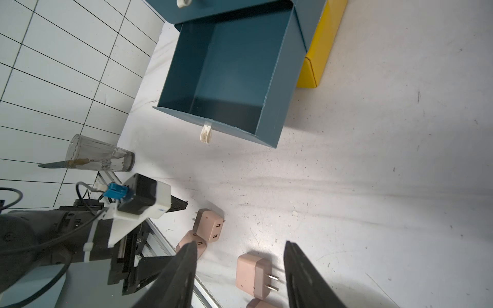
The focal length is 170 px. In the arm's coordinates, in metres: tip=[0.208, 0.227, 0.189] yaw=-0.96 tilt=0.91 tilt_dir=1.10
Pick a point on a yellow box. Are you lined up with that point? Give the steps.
Yellow box: pixel (317, 55)
Spot straight below the gripper: (307, 229)
Gap right in the image ≈ 0.046 m
Gap up in the image ≈ 0.211 m
Image right, in the arm's axes = (cos(yaw), sin(yaw)) = (cos(-0.96), sin(-0.96)) = (0.574, -0.819)
Image up, in the arm's axes = (-sin(yaw), cos(yaw)) = (0.819, 0.574)
Move = gap right × image right + gap up × image up = 0.046 × (0.574, -0.819) + 0.211 × (0.819, 0.574) = (0.199, 0.083) m
Goal = tip + move = (0.208, 0.227) + (0.199, 0.083) = (0.407, 0.310) m
Length of the move = √(0.199² + 0.083²) = 0.216 m
Lined up (within 0.02 m)? 0.216 ≥ 0.02, so no
